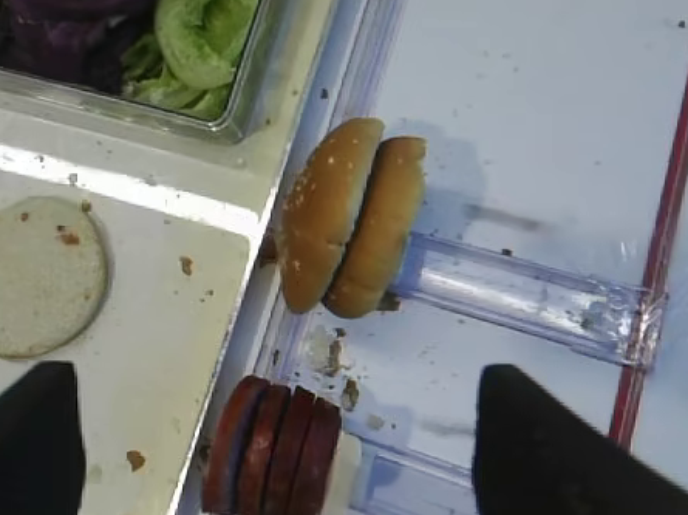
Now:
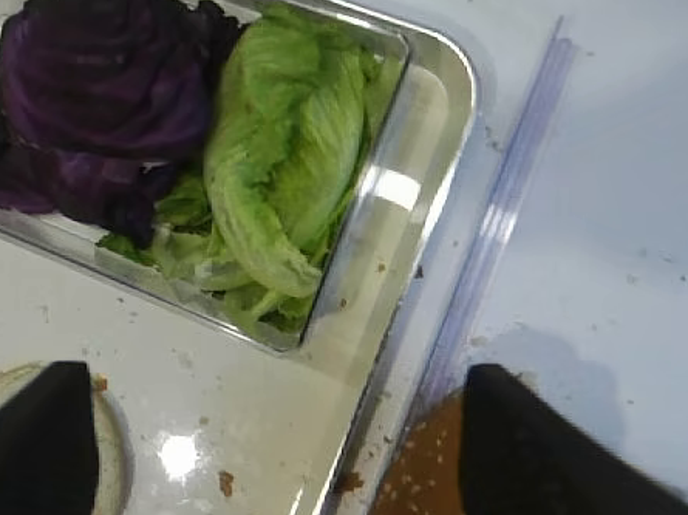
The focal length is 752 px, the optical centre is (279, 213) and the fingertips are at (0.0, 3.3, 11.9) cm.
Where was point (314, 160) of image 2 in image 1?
[234, 3]
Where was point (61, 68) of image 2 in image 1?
out of view
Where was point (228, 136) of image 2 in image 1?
out of view
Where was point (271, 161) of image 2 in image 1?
[201, 5]
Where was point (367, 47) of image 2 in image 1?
out of view
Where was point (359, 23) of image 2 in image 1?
out of view
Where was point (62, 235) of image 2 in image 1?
[54, 86]
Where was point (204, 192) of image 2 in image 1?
[155, 39]
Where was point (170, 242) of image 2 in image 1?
[135, 91]
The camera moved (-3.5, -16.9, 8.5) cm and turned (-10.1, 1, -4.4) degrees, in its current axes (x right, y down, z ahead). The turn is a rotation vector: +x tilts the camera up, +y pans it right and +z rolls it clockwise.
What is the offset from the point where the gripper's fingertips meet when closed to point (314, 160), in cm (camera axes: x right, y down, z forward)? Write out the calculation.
Same point in image 1: (234, 3)
Lens distortion: small
Without the rotation = (234, 3) rotated by (10.1, -1, 4.4) degrees = (240, -153)
Parallax in y = -153 - 160 = -313 px
Pixels from centre = -153 - 213 = -366 px
Depth = (focal length * move down - pixels from centre * move ahead) / parallax = (752 * (-16.9) - (-366) * 8.5) / (-313) = (-12708.8 - (-3111)) / (-313) = -9597.8 / (-313) = 30.7 cm
Right of the camera = (x - centre x) * depth / focal length = (314 - 279) * 30.7 / 752 = 1.4 cm
Down from the camera = (y - centre y) * depth / focal length = (160 - 213) * 30.7 / 752 = -2.2 cm
From the fingertips = (right, down, depth) - fingertips = (1.4, -2.2, 30.7) - (0.0, 3.3, 11.9) = (1.4, -5.5, 18.8) cm
Would closing now pinch that exact spot? no
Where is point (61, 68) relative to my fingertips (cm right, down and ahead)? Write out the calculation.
Same point in image 1: out of view, so can't triangulate
Depth by eye: about 31.1 cm
Right of the camera = (x - centre x) * depth / focal length = (61 - 279) * 31.1 / 752 = -9.0 cm
Down from the camera = (y - centre y) * depth / focal length = (68 - 213) * 31.1 / 752 = -6.0 cm
From the fingertips = (right, down, depth) - fingertips = (-9.0, -6.0, 31.1) - (0.0, 3.3, 11.9) = (-9.0, -9.3, 19.2) cm
Would closing now pinch that exact spot? no
